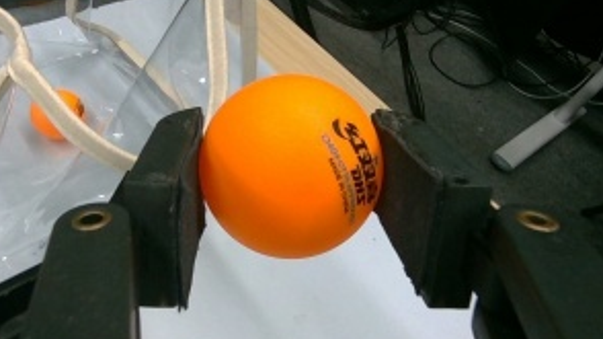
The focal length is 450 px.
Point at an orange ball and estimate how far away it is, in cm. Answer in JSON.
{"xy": [290, 157], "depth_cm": 8.1}
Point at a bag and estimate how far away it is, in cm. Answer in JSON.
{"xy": [117, 17], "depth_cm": 48.7}
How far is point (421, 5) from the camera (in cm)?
174.2
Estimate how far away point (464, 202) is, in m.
0.070
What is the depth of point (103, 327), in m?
0.049
